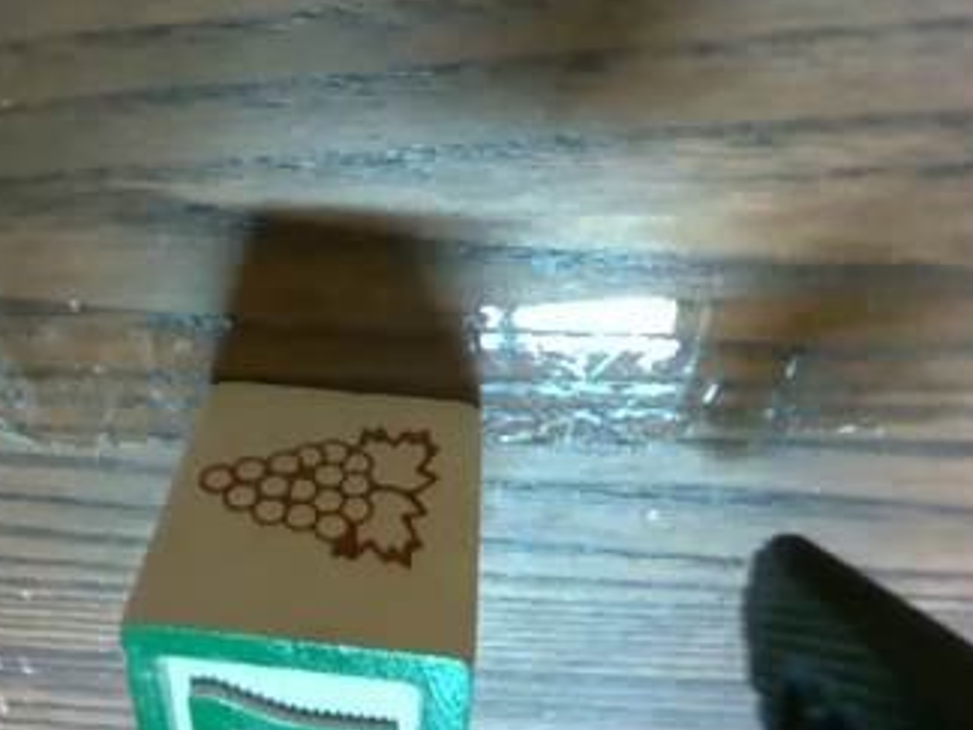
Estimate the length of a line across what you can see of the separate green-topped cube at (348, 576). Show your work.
True size: about 2.9 cm
Endpoints: (139, 576), (475, 576)
Size in pixels = 475 - 139 = 336 px
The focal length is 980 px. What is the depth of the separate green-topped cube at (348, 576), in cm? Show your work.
Distance from the camera = focal length * true size / size in pixels = 980 * 2.9 / 336 = 8.5 cm
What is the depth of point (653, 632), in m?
0.120
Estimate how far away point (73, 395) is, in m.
0.109
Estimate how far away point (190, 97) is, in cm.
8.9
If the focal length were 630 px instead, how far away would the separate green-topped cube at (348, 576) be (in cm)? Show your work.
Distance from the camera = focal length * true size / size in pixels = 630 * 2.9 / 336 = 5.4 cm
